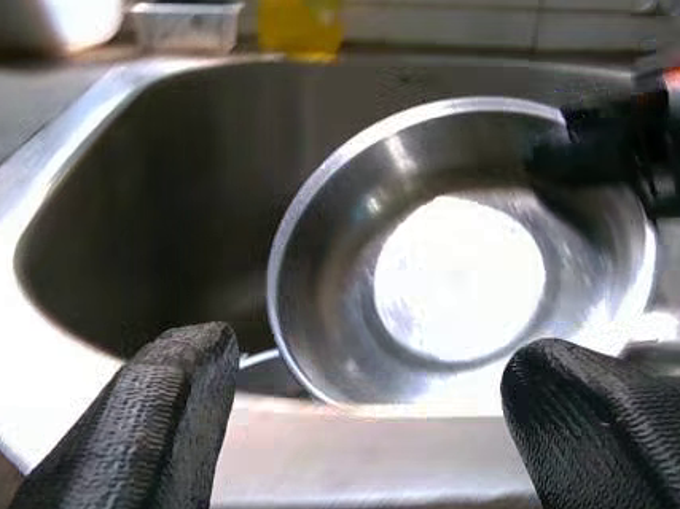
Which would the camera see as farther away: point (241, 75) or point (545, 53)?
point (545, 53)
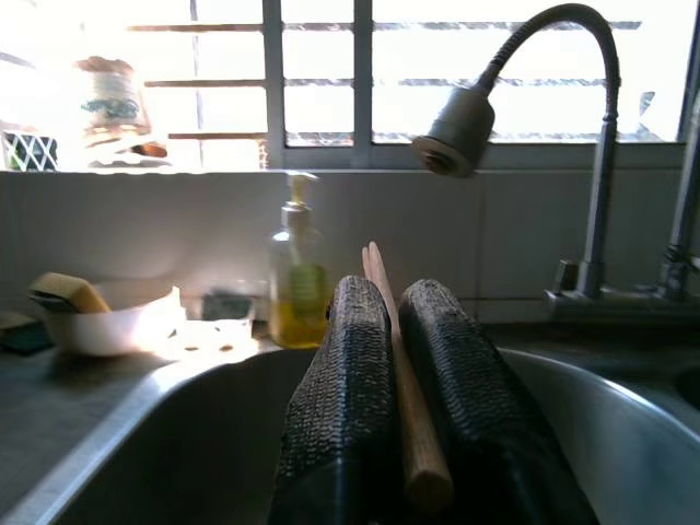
Which would the camera see as farther away: point (164, 304) or point (347, 72)?
point (347, 72)
